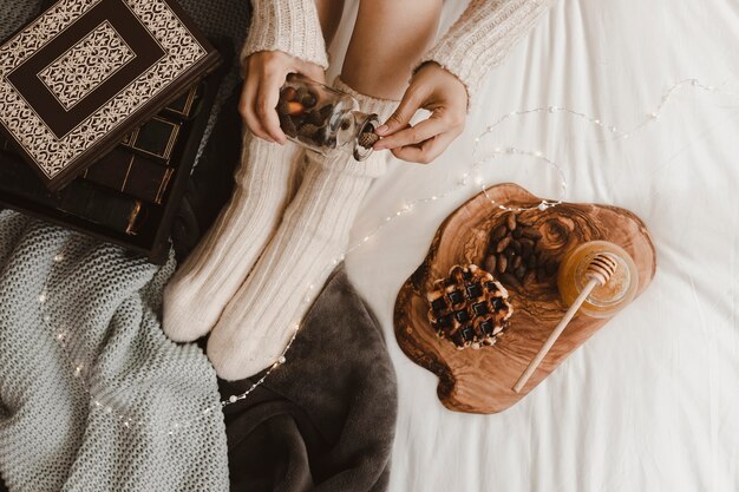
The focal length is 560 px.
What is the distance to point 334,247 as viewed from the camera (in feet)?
2.44

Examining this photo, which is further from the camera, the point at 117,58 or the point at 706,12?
the point at 706,12

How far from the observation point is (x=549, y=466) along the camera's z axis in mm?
678

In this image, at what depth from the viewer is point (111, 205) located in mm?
631

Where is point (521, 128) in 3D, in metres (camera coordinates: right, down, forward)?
(0.21, -0.16, 0.75)

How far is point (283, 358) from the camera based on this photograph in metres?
0.75

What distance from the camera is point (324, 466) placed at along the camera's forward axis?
723 mm

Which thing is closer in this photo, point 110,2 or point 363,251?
point 110,2

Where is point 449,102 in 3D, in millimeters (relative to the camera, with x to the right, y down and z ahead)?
(82, -149, 574)

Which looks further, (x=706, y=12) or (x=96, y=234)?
(x=706, y=12)

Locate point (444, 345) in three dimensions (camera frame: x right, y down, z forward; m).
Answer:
(0.10, 0.13, 0.72)

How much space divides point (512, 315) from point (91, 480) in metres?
0.56

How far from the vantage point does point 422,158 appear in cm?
59

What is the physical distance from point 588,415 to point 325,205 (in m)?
0.42

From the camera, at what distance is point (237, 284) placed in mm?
742

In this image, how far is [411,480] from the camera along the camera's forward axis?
0.70 m

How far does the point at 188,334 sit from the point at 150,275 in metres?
0.09

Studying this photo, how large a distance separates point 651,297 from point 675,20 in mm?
384

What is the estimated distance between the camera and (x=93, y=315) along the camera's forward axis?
2.28ft

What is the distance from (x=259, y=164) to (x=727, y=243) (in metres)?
0.60
